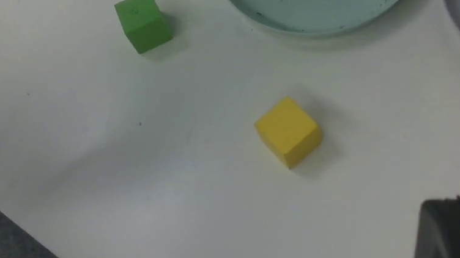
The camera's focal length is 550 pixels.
If the robot picked up the yellow cube at (289, 130), it would carry it to the green cube at (142, 21) by moving it to the left in the frame.
Toward the yellow cube at (289, 130), the green cube at (142, 21) must move in the image in this vertical direction: down.
